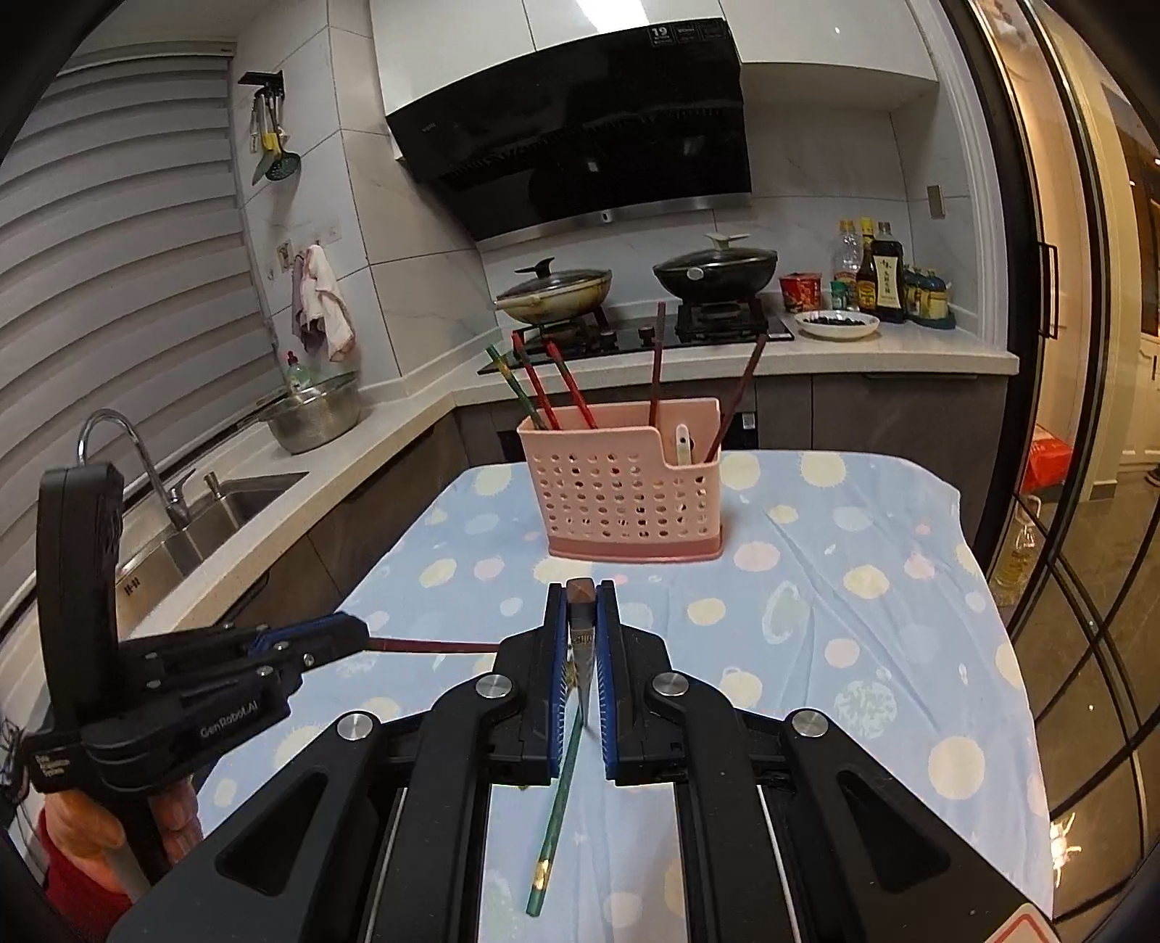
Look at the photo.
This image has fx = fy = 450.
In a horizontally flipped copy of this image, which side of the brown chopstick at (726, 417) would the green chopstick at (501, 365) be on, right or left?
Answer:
right
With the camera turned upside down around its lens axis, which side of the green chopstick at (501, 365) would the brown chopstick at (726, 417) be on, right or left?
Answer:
left
